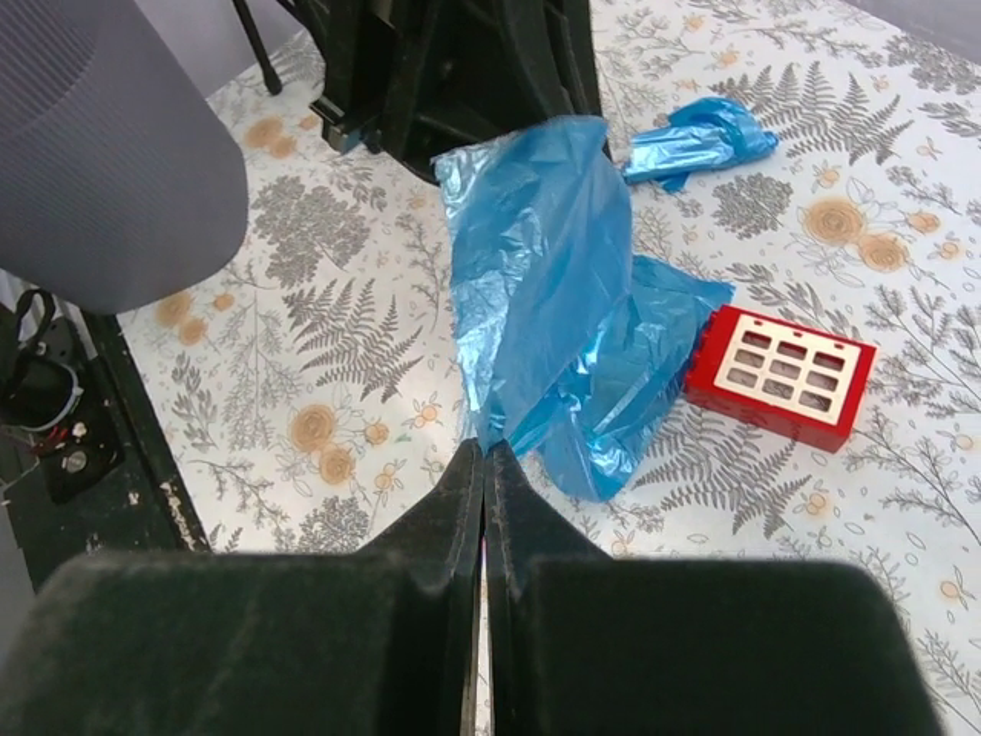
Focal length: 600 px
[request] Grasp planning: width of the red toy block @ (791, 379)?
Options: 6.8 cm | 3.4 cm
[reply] 6.8 cm
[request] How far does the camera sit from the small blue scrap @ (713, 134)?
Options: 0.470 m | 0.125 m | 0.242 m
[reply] 0.470 m
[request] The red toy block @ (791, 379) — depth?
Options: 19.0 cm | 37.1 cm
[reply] 37.1 cm
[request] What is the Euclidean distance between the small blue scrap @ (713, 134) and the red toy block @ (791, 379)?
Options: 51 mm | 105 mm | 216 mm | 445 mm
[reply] 216 mm
